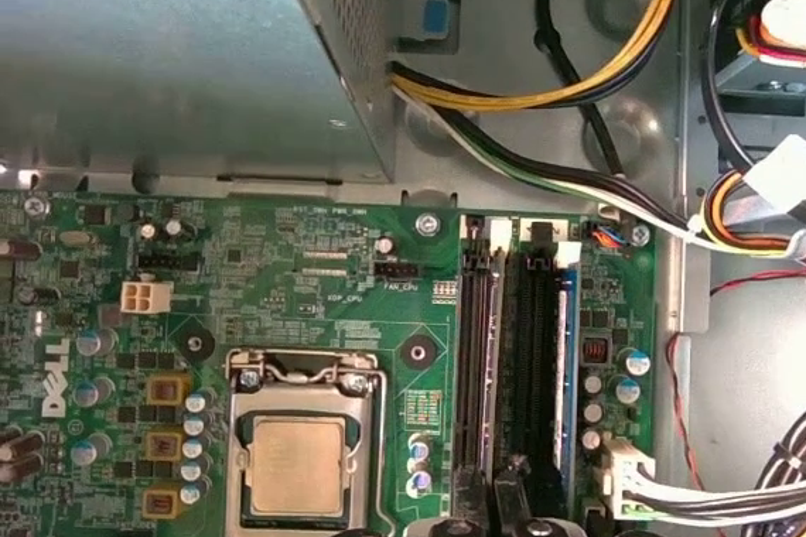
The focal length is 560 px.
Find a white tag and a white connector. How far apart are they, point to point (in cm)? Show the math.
White tag: at (796, 173), depth ≈ 12.3 cm
White connector: at (624, 459), depth ≈ 17.0 cm
Difference across the image ≈ 8.3 cm
Depth difference = 17.0 - 12.3 = 4.7 cm
Straight-line distance = sqrt(difference across the image^2 + depth difference^2) = sqrt(8.3^2 + 4.7^2) = 9.5 cm
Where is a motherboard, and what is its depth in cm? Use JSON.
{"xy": [243, 379], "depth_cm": 18.7}
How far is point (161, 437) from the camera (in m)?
0.182
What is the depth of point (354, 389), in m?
0.188
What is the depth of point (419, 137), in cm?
20.5
